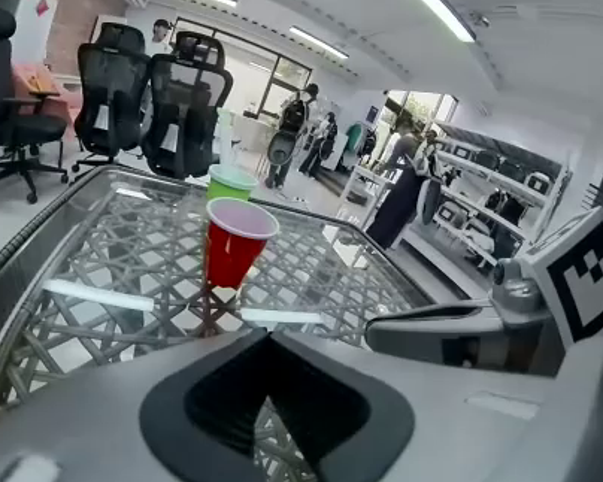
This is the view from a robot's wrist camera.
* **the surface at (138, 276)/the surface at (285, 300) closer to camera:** the surface at (138, 276)
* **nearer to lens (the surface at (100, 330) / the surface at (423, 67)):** the surface at (100, 330)
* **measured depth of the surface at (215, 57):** 89cm
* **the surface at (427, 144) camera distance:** 196cm
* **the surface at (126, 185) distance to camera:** 31cm
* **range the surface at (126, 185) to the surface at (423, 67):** 486cm
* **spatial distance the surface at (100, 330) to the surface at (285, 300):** 20cm
